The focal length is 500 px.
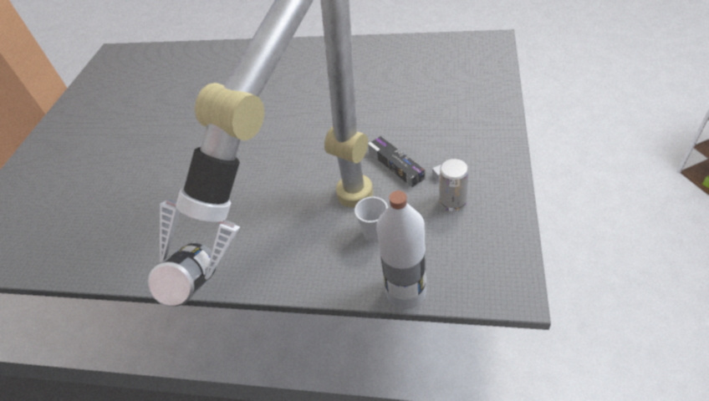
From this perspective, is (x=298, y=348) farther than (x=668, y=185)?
No

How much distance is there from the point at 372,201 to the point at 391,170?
0.195 m

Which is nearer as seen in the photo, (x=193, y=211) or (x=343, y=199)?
(x=193, y=211)

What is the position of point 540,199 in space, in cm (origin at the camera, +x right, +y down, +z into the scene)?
(80.2, -0.5, 217.5)

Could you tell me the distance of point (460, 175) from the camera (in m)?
1.144

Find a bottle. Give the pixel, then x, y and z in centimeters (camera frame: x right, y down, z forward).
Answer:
[402, 252], at (8.8, 9.5, 92.0)

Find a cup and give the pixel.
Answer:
(369, 213)

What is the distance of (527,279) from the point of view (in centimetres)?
108.6

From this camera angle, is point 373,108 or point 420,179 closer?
point 420,179

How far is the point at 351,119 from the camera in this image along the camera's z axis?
1103mm

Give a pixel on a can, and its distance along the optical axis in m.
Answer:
(453,185), 1.156 m

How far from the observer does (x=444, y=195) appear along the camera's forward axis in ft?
3.936

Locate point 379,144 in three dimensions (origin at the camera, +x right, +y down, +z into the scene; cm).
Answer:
(6.7, -15.3, 137.0)

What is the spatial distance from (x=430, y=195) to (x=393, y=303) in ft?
1.069

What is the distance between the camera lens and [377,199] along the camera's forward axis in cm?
116.9

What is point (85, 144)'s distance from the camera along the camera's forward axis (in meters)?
1.587

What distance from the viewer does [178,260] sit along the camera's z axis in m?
0.796

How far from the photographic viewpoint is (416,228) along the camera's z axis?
0.902 m

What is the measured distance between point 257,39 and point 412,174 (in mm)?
607

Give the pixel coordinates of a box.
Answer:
[396,161]

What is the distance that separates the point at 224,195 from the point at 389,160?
0.620 m
